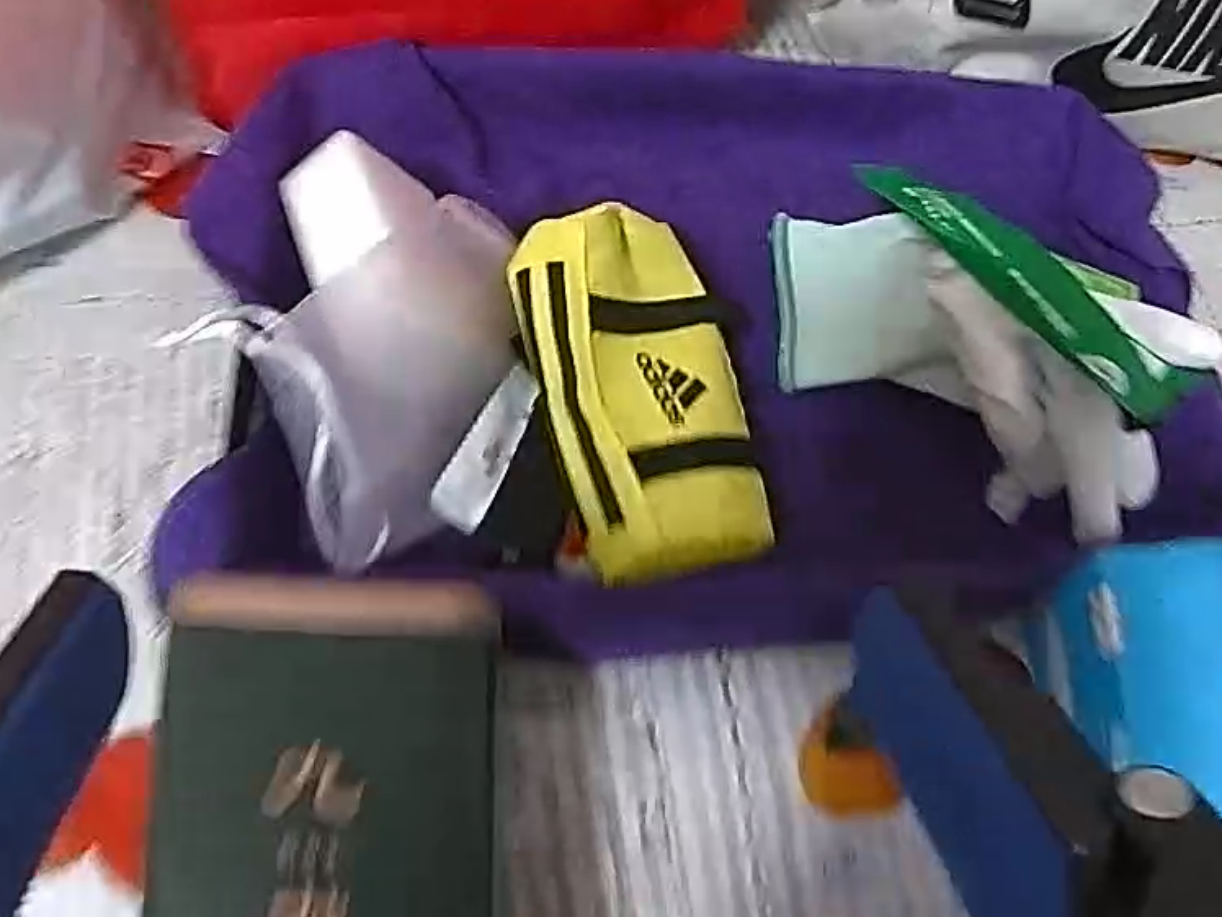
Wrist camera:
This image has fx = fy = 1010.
To centre the purple towel seen at x=878, y=471, which direction would be productive to pan, right or left? Answer in JSON. Answer: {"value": "right"}
After a quarter turn to the left, which edge would the purple towel seen at x=878, y=471 be closer to, the top or bottom? Answer in JSON. Answer: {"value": "top"}
